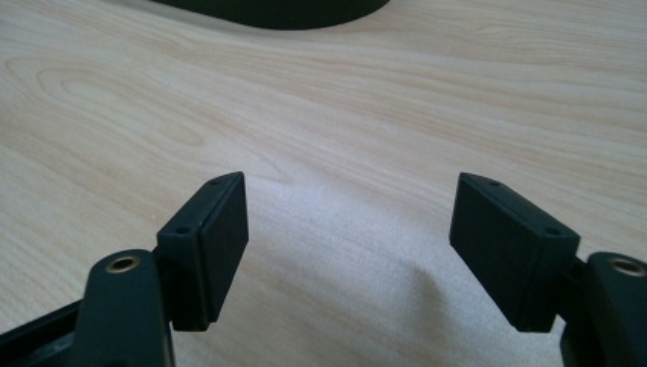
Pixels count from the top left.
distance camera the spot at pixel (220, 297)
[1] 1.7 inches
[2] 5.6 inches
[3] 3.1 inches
[3] 3.1 inches
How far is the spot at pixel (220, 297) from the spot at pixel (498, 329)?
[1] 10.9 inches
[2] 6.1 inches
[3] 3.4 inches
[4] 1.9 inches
[3] 3.4 inches
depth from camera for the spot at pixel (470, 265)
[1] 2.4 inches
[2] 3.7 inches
[2] 3.7 inches
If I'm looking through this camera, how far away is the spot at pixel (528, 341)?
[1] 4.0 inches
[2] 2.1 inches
[1] 4.0 inches
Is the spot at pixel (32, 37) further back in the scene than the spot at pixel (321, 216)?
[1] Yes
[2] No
[1] Yes
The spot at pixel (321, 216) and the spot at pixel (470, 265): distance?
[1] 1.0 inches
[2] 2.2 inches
[2] 2.2 inches
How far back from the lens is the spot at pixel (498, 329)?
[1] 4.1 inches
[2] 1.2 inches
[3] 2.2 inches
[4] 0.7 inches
[1] 4.1 inches
